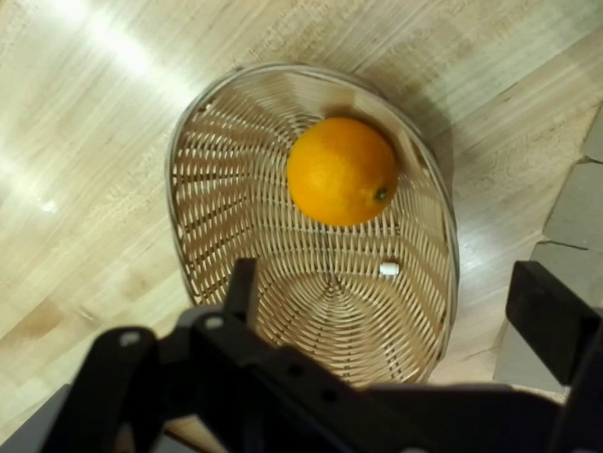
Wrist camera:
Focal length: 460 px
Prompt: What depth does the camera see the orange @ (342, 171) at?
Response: 216 millimeters.

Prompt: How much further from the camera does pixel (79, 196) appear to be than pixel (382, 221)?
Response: 67 millimeters.

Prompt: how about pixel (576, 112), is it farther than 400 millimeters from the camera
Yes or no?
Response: No.

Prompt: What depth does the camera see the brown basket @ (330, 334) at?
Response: 320 millimeters.

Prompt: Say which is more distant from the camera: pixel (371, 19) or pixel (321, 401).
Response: Pixel (371, 19).

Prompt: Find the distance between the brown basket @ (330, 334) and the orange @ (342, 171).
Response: 145 millimeters.

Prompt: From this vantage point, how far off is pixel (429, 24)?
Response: 233 millimeters.

